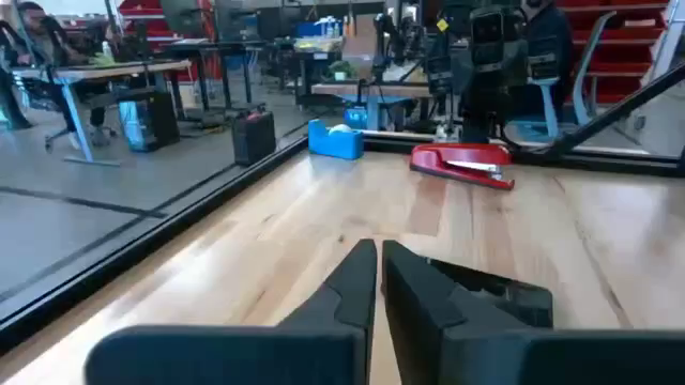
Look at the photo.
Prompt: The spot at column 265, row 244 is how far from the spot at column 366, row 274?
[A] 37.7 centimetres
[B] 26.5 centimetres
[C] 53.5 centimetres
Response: [A]

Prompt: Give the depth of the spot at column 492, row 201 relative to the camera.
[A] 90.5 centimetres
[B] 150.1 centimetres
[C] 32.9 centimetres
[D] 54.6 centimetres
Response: [D]

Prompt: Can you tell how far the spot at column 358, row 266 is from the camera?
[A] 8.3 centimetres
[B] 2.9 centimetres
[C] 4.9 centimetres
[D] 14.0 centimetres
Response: [A]

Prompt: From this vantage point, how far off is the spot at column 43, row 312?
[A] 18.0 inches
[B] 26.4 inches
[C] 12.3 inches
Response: [C]

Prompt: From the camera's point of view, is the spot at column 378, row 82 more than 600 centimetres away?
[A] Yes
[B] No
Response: [B]

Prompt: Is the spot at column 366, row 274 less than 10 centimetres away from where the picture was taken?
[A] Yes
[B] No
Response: [A]

